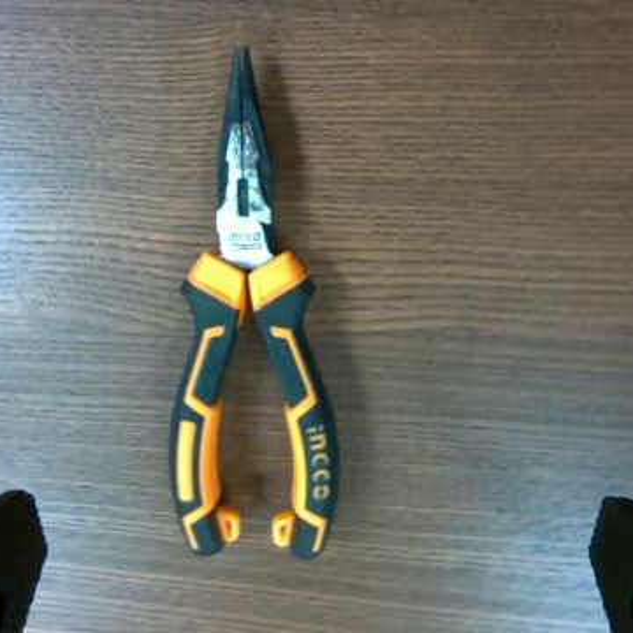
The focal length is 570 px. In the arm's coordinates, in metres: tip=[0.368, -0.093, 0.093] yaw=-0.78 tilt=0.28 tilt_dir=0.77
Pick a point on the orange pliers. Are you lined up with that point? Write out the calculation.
Orange pliers: pixel (278, 315)
Where the gripper would land: (318, 383)
Gap right in the picture ~ -0.013 m
Gap up in the picture ~ 0.023 m
Picture right, in the arm's axes = (cos(yaw), sin(yaw)) = (cos(-0.78), sin(-0.78)) = (0.711, -0.703)
Picture up, in the arm's axes = (-sin(yaw), cos(yaw)) = (0.703, 0.711)
Move = gap right * picture right + gap up * picture up = -0.013 * (0.711, -0.703) + 0.023 * (0.703, 0.711) = (0.007, 0.025) m
Goal = tip + move = (0.368, -0.093) + (0.007, 0.025) = (0.375, -0.068) m
Distance to move = sqrt(0.007**2 + 0.025**2) = 0.026 m
Lined up (within 0.02 m)? 0.026 >= 0.02, so no
